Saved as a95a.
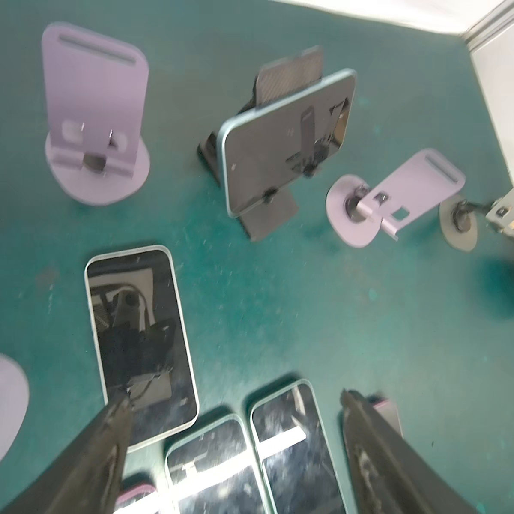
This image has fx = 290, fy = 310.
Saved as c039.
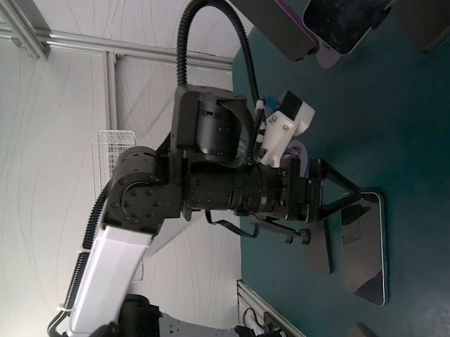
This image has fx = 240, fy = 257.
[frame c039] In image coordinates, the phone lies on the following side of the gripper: right.
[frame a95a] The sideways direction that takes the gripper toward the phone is left.
